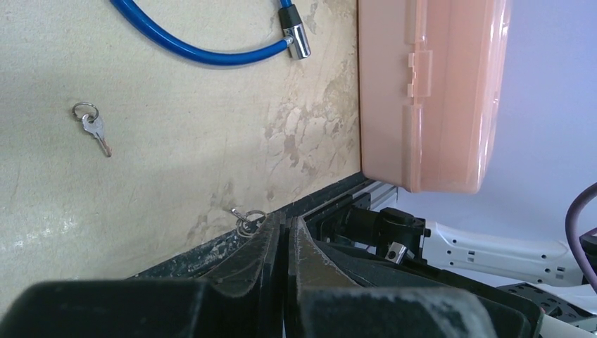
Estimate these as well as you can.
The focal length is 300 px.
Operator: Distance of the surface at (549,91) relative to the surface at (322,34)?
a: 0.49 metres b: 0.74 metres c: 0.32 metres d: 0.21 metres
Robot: a
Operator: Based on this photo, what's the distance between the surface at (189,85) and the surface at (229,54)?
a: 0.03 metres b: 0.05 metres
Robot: b
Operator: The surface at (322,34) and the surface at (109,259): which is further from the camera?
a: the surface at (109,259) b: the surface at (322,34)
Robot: b
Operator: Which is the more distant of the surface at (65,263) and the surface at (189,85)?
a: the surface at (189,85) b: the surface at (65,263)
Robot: a
